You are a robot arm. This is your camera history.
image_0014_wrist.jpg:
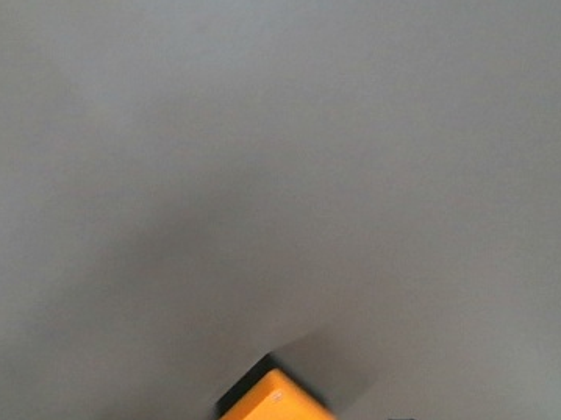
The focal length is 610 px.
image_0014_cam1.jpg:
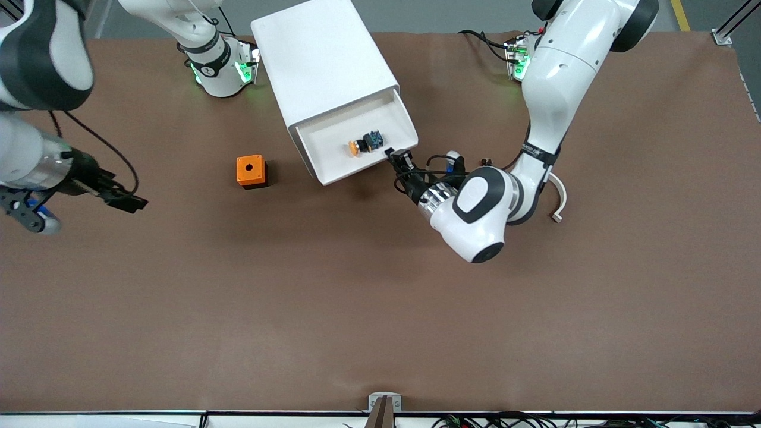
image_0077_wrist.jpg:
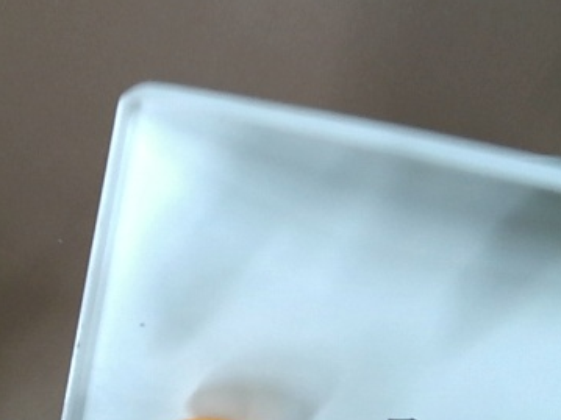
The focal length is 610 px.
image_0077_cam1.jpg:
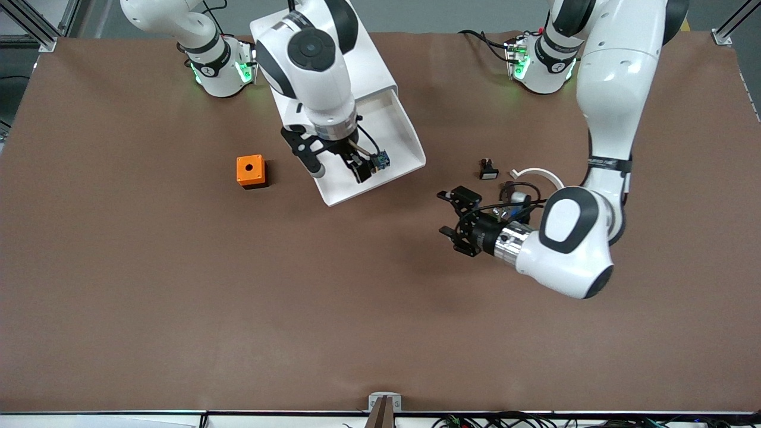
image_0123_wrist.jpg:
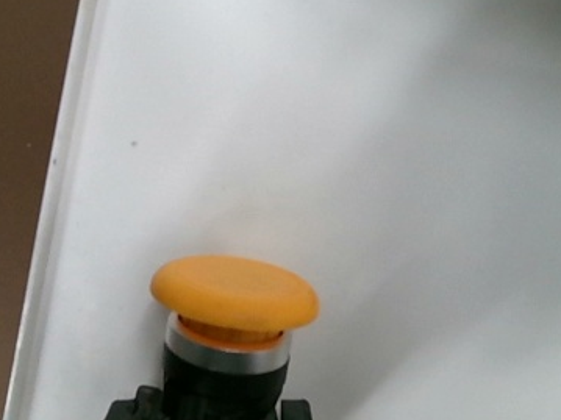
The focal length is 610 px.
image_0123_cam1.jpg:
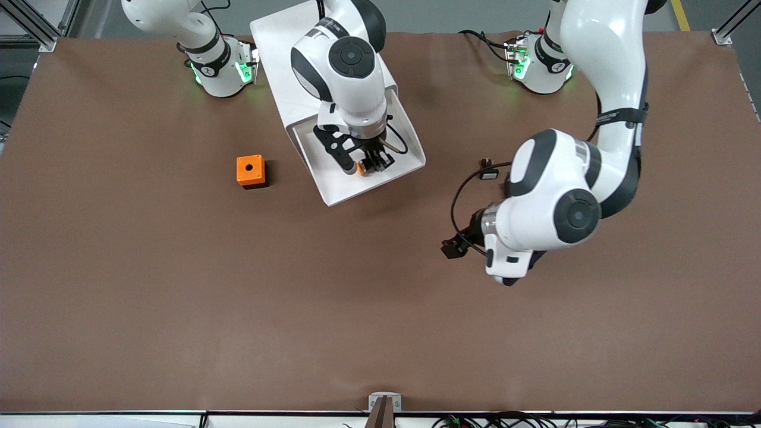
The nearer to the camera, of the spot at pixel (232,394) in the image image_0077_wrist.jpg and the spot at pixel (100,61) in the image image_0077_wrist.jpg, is the spot at pixel (232,394) in the image image_0077_wrist.jpg.
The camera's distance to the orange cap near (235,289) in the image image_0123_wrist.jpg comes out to 13.4 centimetres.
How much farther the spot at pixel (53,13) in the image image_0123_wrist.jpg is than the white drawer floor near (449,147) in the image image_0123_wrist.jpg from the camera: 18.7 centimetres.
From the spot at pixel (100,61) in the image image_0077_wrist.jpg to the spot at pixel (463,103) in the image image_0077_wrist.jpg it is 23.4 centimetres.
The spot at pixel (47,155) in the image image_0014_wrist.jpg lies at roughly 47.4 centimetres from the camera.
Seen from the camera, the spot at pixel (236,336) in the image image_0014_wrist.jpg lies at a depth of 53.4 centimetres.
